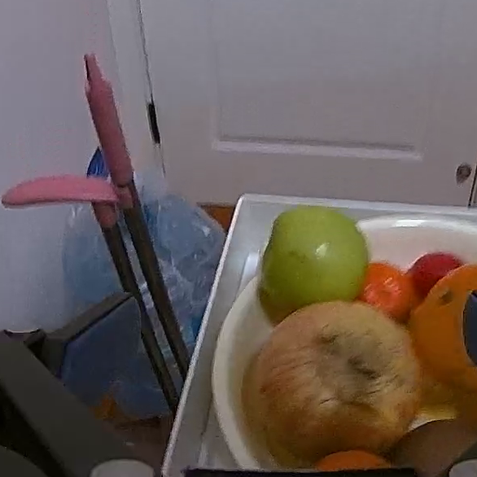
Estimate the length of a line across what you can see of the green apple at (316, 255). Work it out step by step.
Physical size ≈ 5.2 cm
Opposite edges: (260, 271), (366, 242)
Size in the image = √((366 − 260)² + (271 − 242)²) = 110 px
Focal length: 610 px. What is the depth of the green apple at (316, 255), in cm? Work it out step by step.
Depth = focal length × physical size ÷ size in the image = 610 × 5.2 ÷ 110 = 28.8 cm
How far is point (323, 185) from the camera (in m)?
1.470
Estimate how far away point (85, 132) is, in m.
1.169
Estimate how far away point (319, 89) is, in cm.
130.7
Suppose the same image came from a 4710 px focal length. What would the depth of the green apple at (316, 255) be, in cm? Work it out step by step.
Depth = focal length × physical size ÷ size in the image = 4710 × 5.2 ÷ 110 = 222.7 cm
